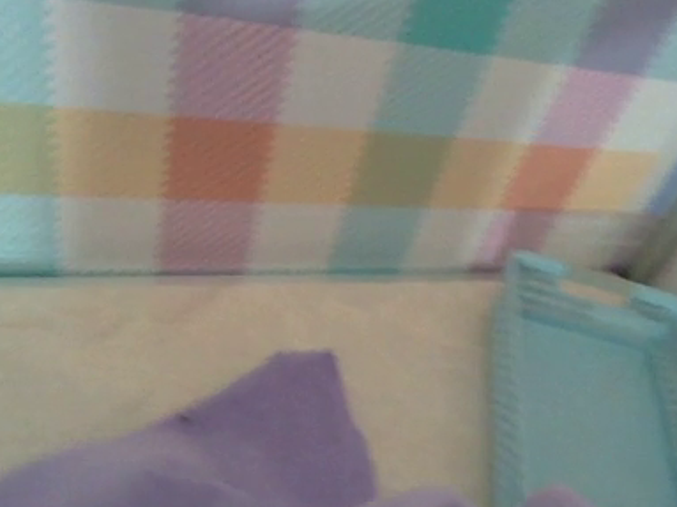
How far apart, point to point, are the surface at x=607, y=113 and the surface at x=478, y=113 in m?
0.146 metres
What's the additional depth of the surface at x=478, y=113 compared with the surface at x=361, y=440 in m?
0.086 metres
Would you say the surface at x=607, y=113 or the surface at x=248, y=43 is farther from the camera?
The surface at x=607, y=113
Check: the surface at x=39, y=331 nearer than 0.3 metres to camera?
No
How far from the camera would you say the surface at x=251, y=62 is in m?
0.565 metres
